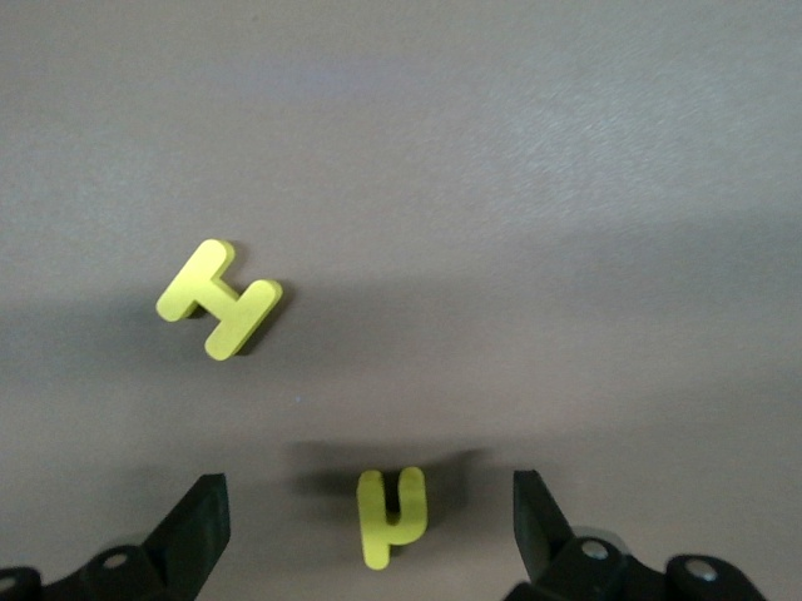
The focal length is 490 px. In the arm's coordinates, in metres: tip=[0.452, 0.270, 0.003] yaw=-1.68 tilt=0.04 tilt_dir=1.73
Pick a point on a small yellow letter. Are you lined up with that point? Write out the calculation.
Small yellow letter: pixel (376, 532)
Going straight down, the gripper lands at: (372, 474)
Error right in the picture ≈ 0.001 m
Error up in the picture ≈ -0.020 m
Picture right, in the arm's axes = (cos(yaw), sin(yaw)) = (cos(-1.68), sin(-1.68)) = (-0.109, -0.994)
Picture up, in the arm's axes = (-sin(yaw), cos(yaw)) = (0.994, -0.109)
Move = error right × picture right + error up × picture up = 0.001 × (-0.109, -0.994) + (-0.020) × (0.994, -0.109) = (-0.020, 0.001) m
Goal = tip + move = (0.452, 0.270) + (-0.020, 0.001) = (0.432, 0.271) m
Distance to move = √((-0.020)² + 0.001²) = 0.02002 m
Lined up (within 0.02 m)? 0.02002 ≥ 0.02, so no
